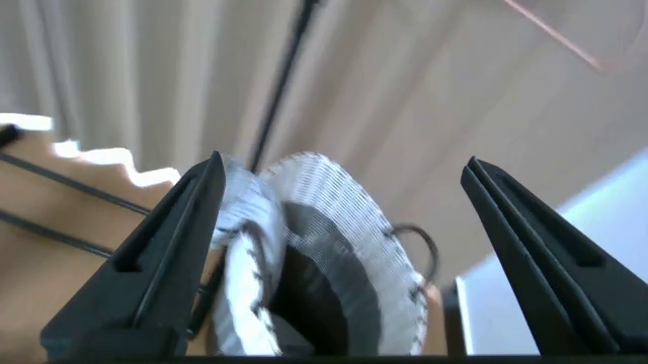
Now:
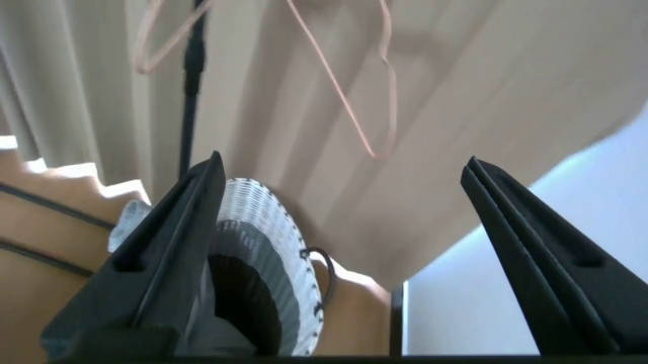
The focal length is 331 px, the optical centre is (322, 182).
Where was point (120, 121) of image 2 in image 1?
[169, 96]
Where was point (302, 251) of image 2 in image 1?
[386, 230]
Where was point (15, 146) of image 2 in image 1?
[49, 128]
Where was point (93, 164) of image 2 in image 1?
[127, 150]
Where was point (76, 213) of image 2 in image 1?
[110, 201]
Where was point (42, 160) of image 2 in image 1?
[73, 143]
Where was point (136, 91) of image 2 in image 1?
[190, 60]
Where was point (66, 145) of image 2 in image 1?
[102, 128]
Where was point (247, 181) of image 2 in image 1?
[316, 157]
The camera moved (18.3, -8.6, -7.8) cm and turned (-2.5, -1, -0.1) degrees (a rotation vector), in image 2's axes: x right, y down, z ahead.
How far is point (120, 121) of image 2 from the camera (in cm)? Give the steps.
Match in image 1: (169, 96)
Lens distortion: small
Without the rotation = (169, 96) rotated by (2.5, 1, 0.1) degrees = (174, 81)
Disparity in x = 174 - 120 = 54 px
Pixels from centre = 174 - 322 = -148 px
Depth = (focal length × move right - pixels from centre × move ahead) / disparity = (331 × 18.3 - (-148) × (-7.8)) / 54 = (6057.3 - 1154.4) / 54 = 4902.9 / 54 = 90.8 cm
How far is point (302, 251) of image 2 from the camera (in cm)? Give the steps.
Match in image 1: (386, 230)
Lens distortion: small
Without the rotation = (386, 230) rotated by (2.5, 1, 0.1) degrees = (392, 216)
Disparity in x = 392 - 302 = 90 px
Pixels from centre = 392 - 322 = 70 px
Depth = (focal length × move right - pixels from centre × move ahead) / disparity = (331 × 18.3 - 70 × (-7.8)) / 90 = (6057.3 - (-546)) / 90 = 6603.3 / 90 = 73.4 cm
